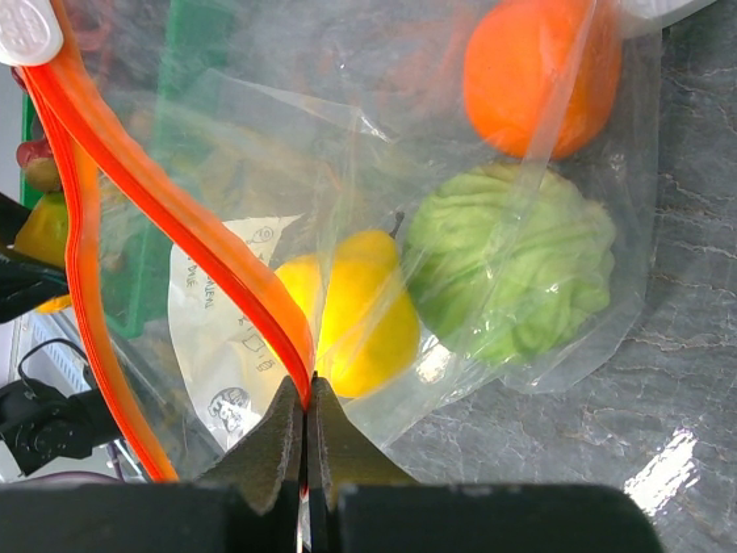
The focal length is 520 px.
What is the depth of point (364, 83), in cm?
33.7
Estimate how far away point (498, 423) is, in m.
0.33
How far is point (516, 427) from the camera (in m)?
0.32
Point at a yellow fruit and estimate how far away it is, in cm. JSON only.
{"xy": [367, 344], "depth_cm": 23.6}
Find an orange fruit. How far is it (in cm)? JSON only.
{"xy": [524, 42], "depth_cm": 21.2}
